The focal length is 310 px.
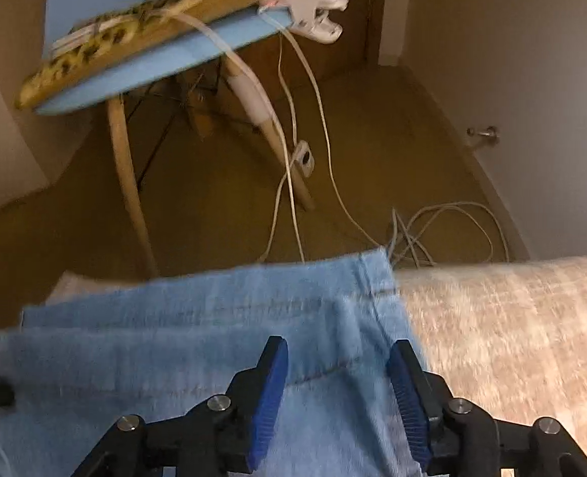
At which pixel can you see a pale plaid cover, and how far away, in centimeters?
[559, 344], 11.1 centimeters

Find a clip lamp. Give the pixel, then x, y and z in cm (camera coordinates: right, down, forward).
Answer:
[317, 9], at (2.0, -29.2, 31.8)

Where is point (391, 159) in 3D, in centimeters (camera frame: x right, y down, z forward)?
(24.3, -20.3, 74.6)

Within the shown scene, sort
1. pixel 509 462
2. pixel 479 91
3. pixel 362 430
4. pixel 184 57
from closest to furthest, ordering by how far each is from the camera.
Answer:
pixel 509 462 → pixel 362 430 → pixel 184 57 → pixel 479 91

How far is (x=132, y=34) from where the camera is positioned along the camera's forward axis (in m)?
0.23

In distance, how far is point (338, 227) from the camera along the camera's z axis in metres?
0.65

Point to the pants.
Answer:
(231, 368)

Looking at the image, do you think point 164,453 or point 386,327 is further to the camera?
point 386,327

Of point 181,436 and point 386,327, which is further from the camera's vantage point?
point 386,327

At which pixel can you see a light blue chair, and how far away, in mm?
(170, 49), 272 mm

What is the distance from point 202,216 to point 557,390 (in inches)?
28.14

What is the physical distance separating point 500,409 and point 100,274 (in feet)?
2.69

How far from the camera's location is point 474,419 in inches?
2.40

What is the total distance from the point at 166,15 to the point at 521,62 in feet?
2.17

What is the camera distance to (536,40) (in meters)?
0.38

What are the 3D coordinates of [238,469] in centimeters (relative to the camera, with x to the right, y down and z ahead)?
(-1.6, 5.8, 6.2)

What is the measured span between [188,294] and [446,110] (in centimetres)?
94.4

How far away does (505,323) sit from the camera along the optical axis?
0.409ft

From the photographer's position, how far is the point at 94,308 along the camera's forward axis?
0.15 meters

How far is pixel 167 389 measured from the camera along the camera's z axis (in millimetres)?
122

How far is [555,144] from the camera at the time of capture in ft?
1.37
